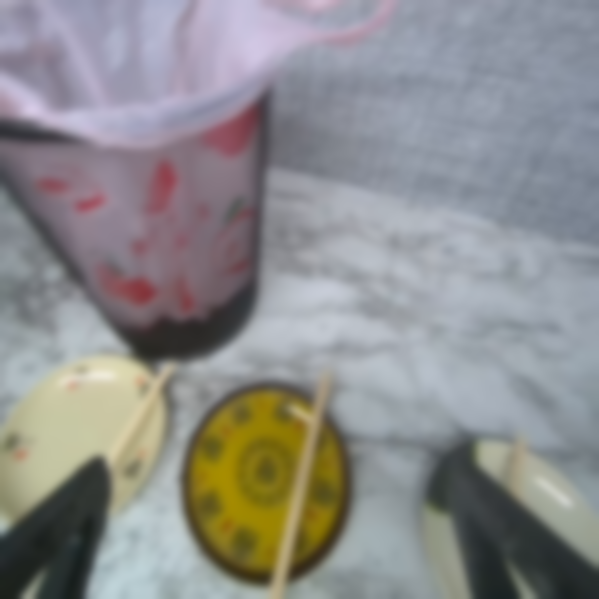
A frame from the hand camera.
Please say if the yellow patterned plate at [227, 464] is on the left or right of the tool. left
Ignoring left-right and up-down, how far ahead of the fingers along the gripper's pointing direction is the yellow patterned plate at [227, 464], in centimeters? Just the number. 15.5
